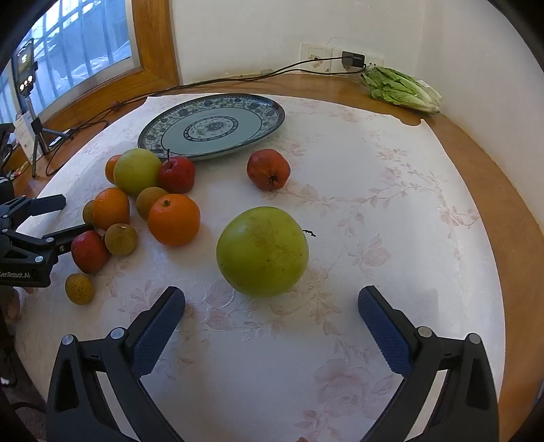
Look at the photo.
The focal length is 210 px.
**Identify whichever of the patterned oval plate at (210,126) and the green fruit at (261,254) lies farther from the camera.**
patterned oval plate

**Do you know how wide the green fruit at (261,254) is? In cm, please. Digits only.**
4.3

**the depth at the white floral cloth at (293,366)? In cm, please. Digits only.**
9.1

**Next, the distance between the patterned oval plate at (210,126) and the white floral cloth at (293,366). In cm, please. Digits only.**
25.1

